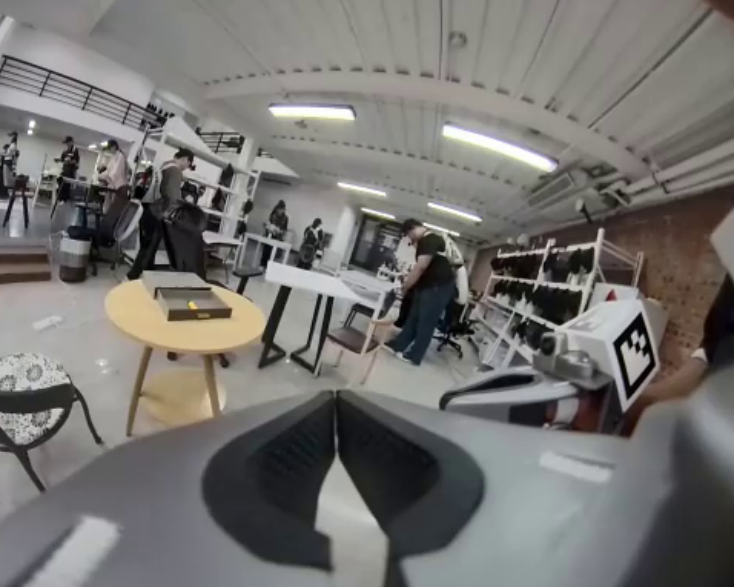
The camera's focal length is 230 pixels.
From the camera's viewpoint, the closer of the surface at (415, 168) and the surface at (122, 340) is the surface at (122, 340).
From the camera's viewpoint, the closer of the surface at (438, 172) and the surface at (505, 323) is the surface at (505, 323).
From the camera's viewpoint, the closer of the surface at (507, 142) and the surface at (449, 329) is the surface at (507, 142).
